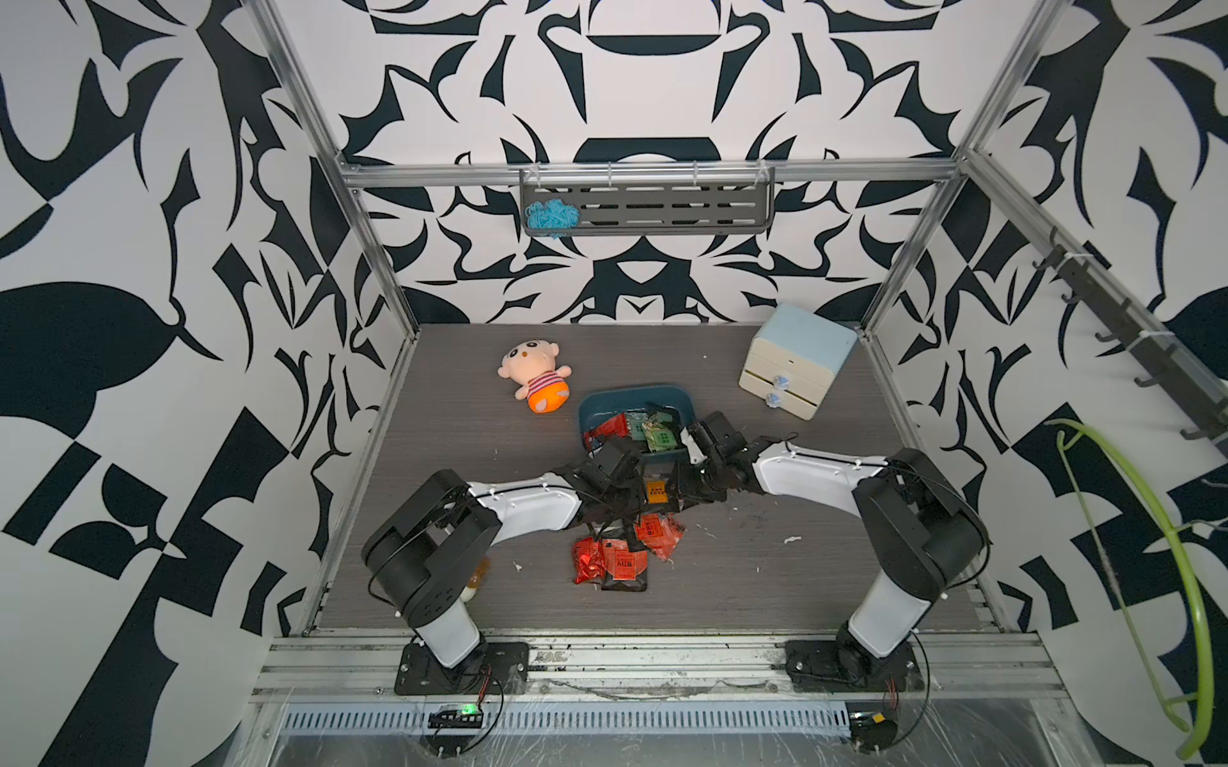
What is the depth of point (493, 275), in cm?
112.4
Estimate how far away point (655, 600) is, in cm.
82.8
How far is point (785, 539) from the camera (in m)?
0.89
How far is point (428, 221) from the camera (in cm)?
103.5
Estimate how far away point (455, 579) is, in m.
0.46
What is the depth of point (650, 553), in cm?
86.2
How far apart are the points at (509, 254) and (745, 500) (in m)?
0.73
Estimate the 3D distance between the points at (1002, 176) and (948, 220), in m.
0.16
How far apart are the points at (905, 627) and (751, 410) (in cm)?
54.5
